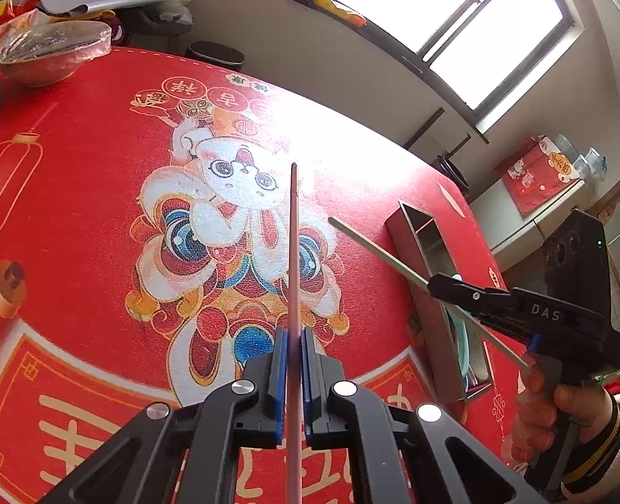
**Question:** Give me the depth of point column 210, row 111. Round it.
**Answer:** ~33 centimetres

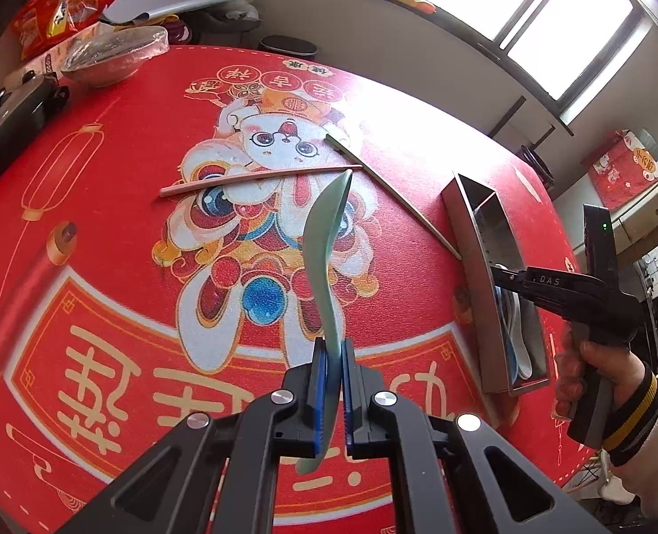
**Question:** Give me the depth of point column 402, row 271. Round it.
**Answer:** ~26 centimetres

